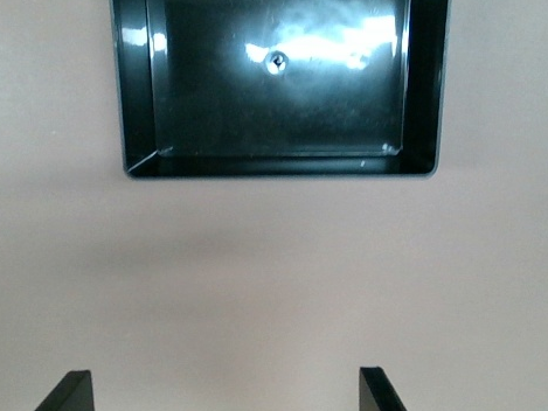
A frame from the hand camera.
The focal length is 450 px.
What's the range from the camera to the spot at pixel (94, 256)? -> Approx. 59.2 cm
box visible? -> Yes
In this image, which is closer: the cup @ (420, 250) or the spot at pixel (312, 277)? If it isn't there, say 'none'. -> none
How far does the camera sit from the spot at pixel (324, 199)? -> Approx. 57.0 cm
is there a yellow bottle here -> No
